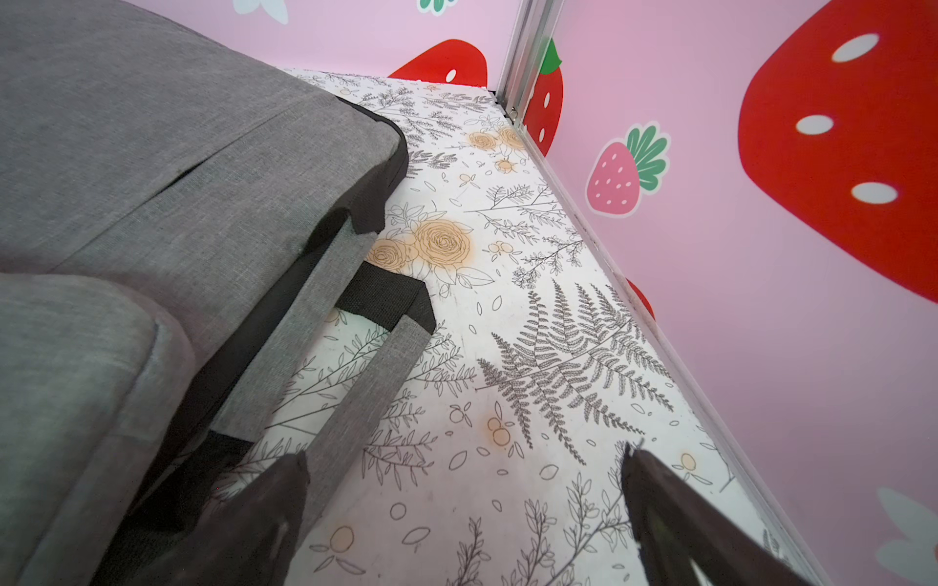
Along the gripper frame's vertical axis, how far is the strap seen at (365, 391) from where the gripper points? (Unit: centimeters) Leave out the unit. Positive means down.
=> 2.0
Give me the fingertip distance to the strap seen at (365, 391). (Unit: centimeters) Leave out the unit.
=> 7.4
